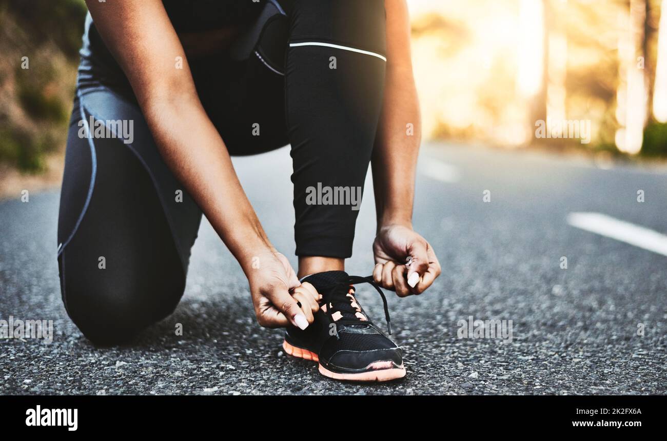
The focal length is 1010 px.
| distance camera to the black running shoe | 1.31 m |
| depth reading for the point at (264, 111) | 1.53 m |
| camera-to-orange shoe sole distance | 1.27 m |
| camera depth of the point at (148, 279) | 1.50 m |
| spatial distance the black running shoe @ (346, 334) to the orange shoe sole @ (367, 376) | 0.07 m |
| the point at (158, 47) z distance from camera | 1.33 m |
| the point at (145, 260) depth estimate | 1.50 m |
